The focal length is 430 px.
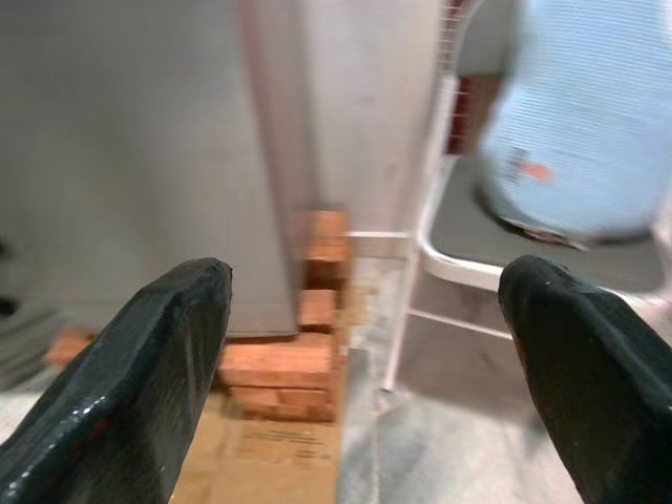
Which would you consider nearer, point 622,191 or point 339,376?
point 622,191

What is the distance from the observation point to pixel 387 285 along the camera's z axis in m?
1.18

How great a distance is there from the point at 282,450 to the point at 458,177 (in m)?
0.65

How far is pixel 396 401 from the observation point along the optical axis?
93.2 centimetres

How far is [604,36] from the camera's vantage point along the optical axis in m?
0.64

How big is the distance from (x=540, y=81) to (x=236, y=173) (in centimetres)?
50.5

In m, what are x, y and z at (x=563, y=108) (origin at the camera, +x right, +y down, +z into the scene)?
(0.363, -0.221, 0.671)

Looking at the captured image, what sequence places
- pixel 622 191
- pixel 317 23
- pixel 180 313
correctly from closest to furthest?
pixel 180 313 < pixel 622 191 < pixel 317 23

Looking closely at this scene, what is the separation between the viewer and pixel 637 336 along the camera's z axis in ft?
0.21

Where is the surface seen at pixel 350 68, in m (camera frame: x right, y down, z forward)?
(0.035, -0.390, 0.927)

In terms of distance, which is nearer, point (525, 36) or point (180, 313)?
point (180, 313)

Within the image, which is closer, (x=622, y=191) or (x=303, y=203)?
(x=622, y=191)

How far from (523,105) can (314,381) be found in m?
0.61

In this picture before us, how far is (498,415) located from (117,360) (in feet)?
3.22

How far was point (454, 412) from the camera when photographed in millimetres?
909

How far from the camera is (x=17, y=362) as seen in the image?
1.06 meters

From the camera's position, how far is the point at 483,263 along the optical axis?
0.67 metres

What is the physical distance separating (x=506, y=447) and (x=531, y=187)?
0.53m

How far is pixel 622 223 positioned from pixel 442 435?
527mm

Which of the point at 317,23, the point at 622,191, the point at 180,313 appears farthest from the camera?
the point at 317,23

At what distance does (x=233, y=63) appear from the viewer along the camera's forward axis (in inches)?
18.70

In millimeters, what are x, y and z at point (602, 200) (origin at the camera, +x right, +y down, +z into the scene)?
(415, -74, 655)

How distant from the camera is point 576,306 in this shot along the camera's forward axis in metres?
0.07
